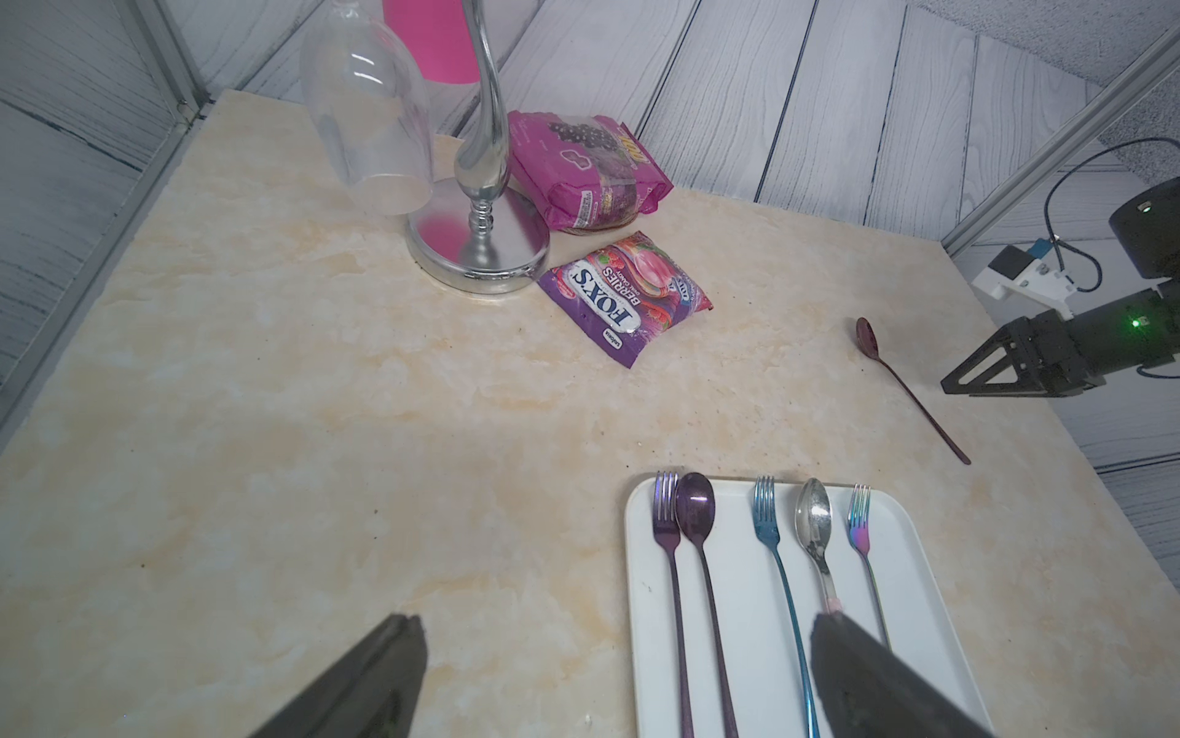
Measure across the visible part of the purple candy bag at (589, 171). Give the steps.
Actual size ≈ 13.2 cm
Endpoints: (586, 231), (592, 118)
Apparent size = sqrt((592 - 586)^2 + (231 - 118)^2) = 113 px
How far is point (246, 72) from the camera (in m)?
0.458
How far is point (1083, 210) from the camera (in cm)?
66.6
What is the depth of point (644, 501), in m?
0.345
